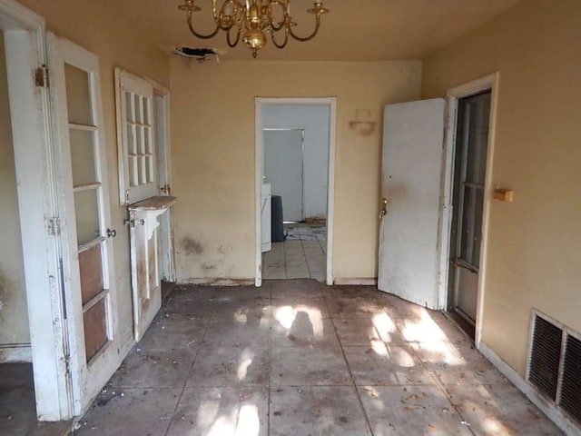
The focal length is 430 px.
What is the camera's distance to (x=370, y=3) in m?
2.71

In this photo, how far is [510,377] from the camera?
272 centimetres

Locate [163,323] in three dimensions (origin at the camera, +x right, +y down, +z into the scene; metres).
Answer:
(-1.07, 0.89, 3.60)

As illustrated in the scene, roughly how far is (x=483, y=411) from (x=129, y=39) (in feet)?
11.1

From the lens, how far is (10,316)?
2.81 m

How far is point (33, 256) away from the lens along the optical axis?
81.8 inches

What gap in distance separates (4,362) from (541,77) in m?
3.78

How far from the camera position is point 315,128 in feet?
27.7

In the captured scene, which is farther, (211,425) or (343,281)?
(343,281)

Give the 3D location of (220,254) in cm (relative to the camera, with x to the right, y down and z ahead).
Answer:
(-76, 40, 462)

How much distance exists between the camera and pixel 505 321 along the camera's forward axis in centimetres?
281

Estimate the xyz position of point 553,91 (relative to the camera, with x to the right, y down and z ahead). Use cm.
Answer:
(144, -69, 233)

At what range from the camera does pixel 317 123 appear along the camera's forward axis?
332 inches

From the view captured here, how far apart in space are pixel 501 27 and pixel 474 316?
2.22 meters

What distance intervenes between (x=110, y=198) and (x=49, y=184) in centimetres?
71

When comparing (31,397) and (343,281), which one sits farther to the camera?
(343,281)

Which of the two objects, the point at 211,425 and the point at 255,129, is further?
the point at 255,129

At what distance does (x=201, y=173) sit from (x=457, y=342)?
2919 mm

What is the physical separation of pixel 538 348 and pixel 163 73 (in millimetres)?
3805

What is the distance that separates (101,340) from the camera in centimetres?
261

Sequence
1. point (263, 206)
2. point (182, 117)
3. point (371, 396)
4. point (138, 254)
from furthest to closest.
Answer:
point (263, 206) → point (182, 117) → point (138, 254) → point (371, 396)

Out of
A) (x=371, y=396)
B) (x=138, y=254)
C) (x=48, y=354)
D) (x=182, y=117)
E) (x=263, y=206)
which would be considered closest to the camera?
(x=48, y=354)

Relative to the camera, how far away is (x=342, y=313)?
386 cm
